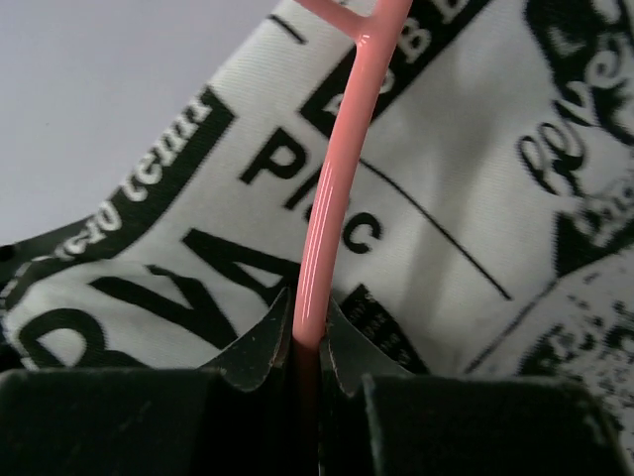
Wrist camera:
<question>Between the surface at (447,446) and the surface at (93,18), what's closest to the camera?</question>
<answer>the surface at (447,446)</answer>
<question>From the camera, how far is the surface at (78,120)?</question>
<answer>~27.5 inches</answer>
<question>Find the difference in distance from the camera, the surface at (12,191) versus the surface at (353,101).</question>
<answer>~23.8 inches</answer>
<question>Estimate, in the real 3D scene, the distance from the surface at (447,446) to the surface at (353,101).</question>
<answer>~3.1 inches</answer>
